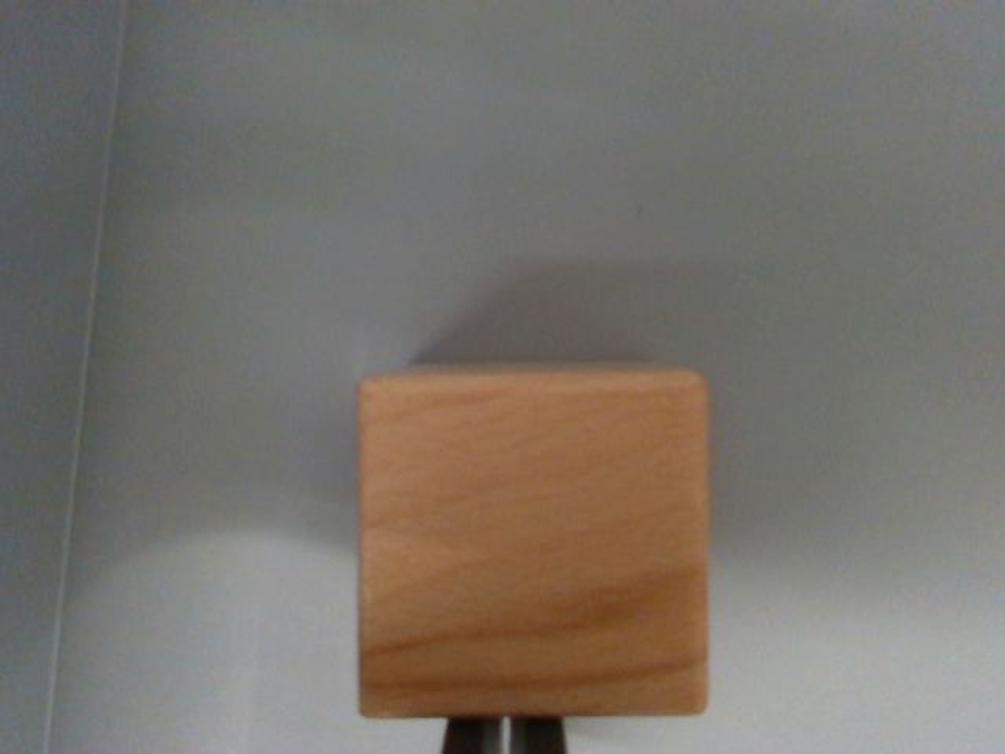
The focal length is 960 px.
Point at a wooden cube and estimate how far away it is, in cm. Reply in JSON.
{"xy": [536, 495], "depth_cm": 11.7}
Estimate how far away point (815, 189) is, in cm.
15.8
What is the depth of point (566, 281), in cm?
16.0
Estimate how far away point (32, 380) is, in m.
0.156
